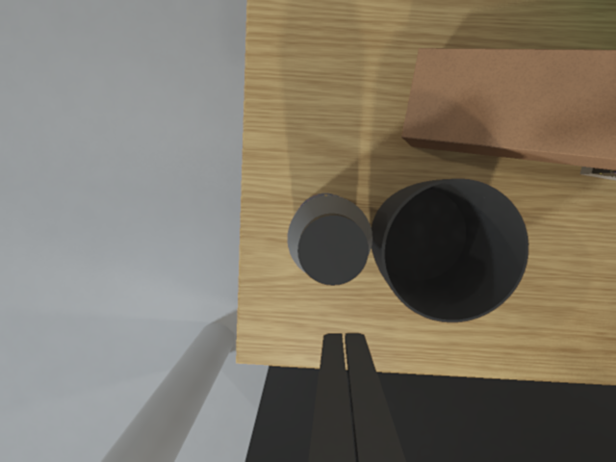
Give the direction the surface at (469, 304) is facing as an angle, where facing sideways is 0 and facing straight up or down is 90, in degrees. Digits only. 1
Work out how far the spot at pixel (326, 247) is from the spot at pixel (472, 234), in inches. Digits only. 5.7
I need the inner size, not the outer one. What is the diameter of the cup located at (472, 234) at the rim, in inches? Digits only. 2.9
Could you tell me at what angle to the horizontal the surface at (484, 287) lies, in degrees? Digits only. 89
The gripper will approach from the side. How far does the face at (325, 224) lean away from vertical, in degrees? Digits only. 90
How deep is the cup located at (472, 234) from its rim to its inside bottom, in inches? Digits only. 2.7
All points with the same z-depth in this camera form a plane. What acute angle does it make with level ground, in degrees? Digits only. 7
